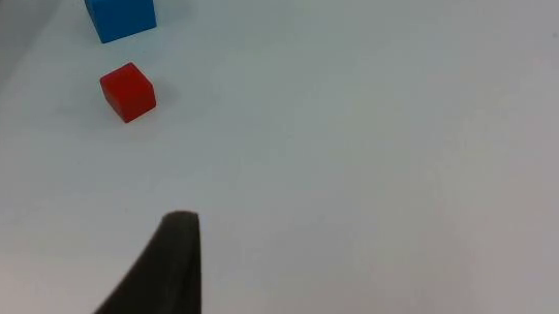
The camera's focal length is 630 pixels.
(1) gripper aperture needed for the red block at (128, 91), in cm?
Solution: About 3.6 centimetres
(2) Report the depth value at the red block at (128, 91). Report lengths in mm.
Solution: About 464 millimetres
